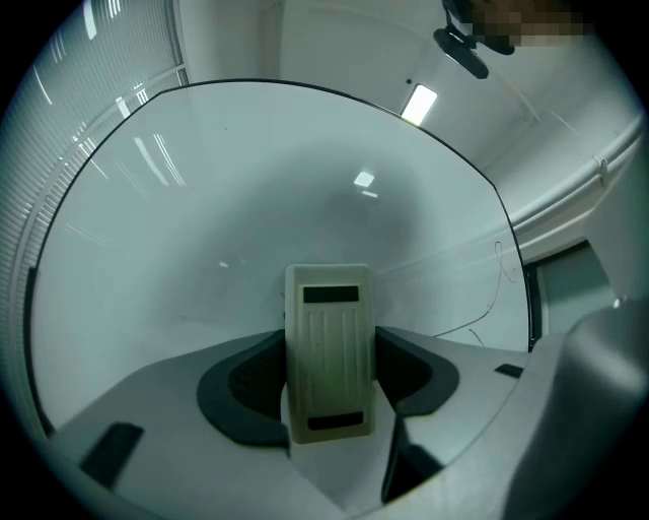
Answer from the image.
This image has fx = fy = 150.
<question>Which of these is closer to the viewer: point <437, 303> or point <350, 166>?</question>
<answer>Point <437, 303> is nearer the lens.</answer>
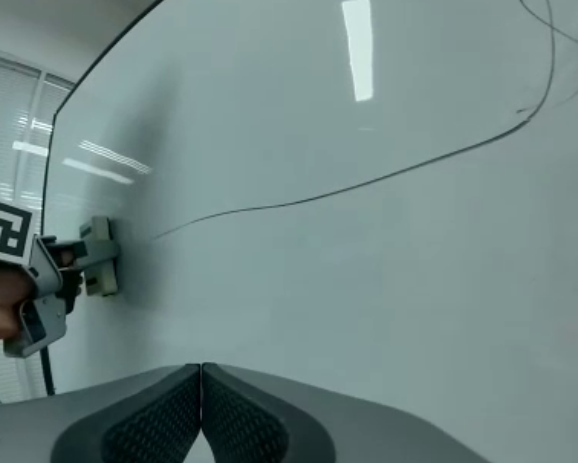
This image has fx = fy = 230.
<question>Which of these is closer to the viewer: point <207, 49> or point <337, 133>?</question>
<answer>Point <337, 133> is nearer the lens.</answer>
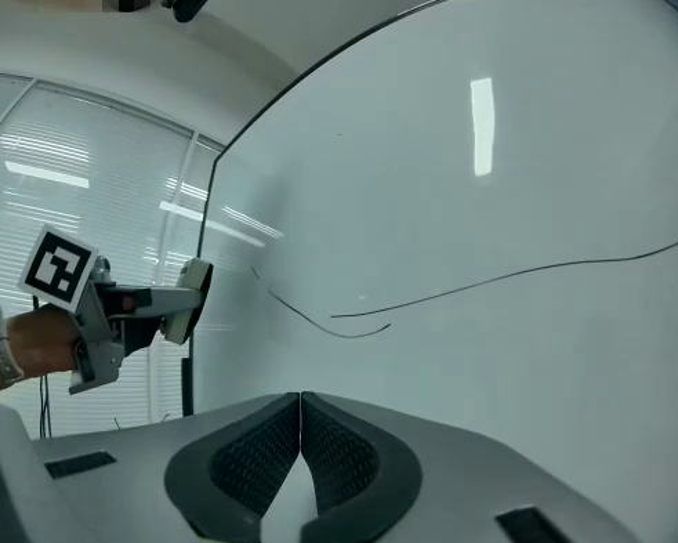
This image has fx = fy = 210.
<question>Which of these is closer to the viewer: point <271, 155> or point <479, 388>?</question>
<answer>Point <479, 388> is nearer the lens.</answer>
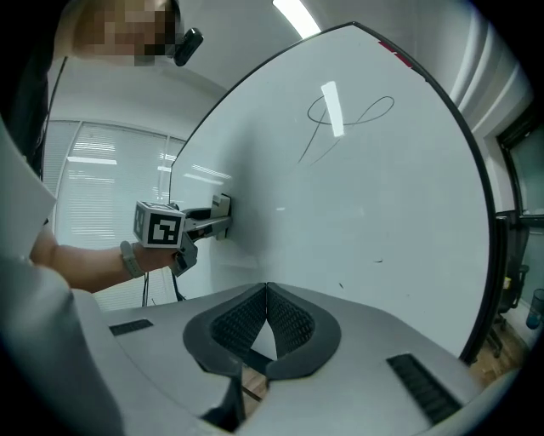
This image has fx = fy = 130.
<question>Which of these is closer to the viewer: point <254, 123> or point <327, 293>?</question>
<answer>Point <327, 293> is nearer the lens.</answer>
